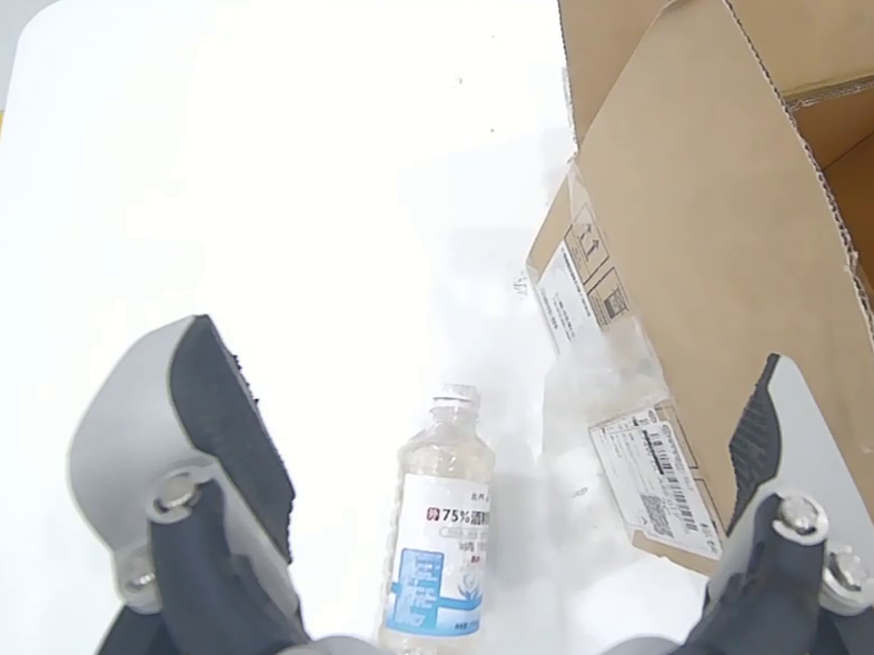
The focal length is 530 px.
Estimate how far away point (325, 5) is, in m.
0.463
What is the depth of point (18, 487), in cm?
34.3
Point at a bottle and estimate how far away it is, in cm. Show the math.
Pixel: (431, 599)
Edges: (392, 523), (487, 532)
Size in the image = sqrt((487 - 392)**2 + (532 - 523)**2) = 95 px
Physical size ~ 5.9 cm
Depth = focal length * physical size / size in the image = 530 * 5.9 / 95 = 32.9 cm
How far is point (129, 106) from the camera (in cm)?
41.6
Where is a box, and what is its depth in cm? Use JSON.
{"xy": [802, 168], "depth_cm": 15.7}
